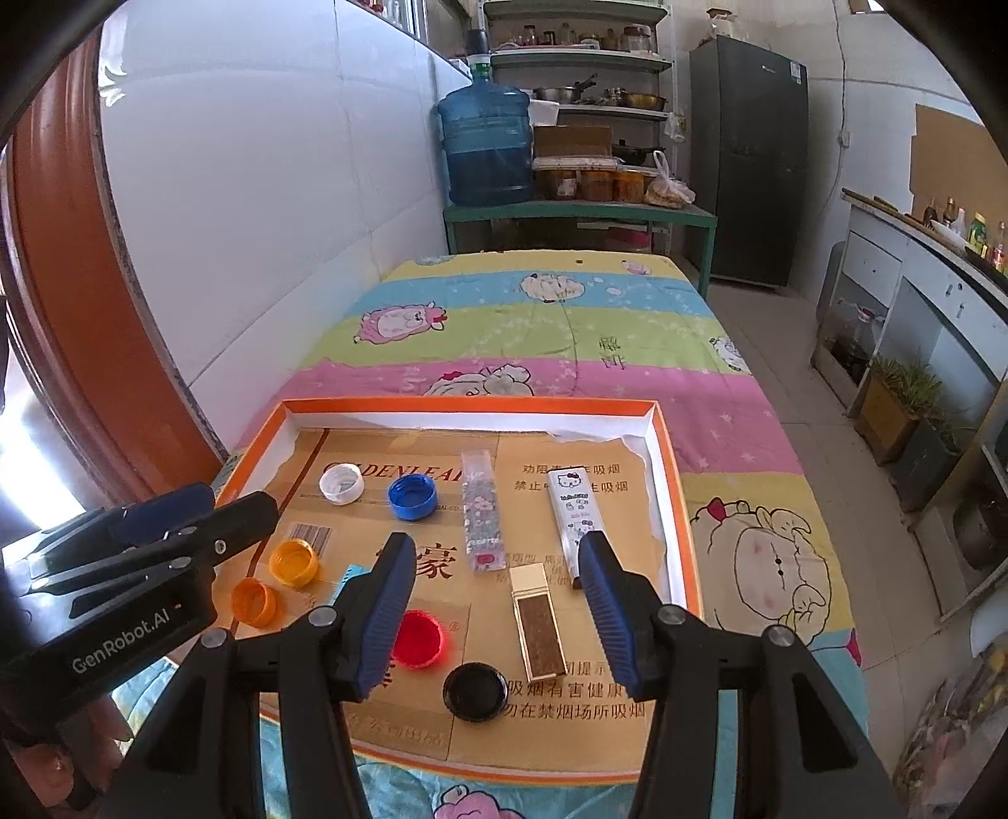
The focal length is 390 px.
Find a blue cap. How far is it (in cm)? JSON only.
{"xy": [411, 496], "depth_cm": 24.2}
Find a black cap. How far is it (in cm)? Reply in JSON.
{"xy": [474, 692], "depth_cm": 15.2}
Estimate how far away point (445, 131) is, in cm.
84.3
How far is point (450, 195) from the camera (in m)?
1.002
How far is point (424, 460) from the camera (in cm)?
27.2
